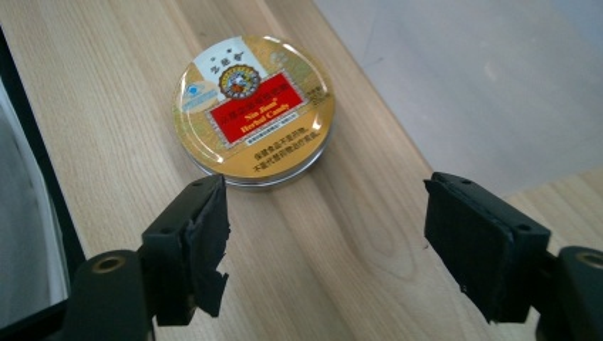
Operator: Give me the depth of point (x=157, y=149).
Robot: around 15 cm
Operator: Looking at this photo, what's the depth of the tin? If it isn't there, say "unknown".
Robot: around 13 cm
